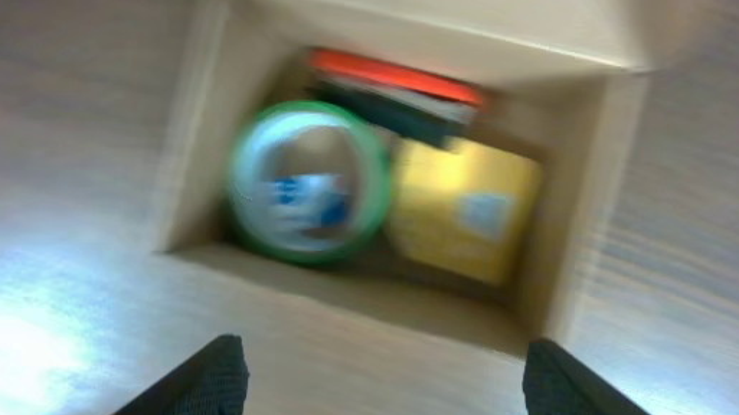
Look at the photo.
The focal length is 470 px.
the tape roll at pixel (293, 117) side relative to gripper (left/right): left
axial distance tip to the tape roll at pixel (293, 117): 19 cm
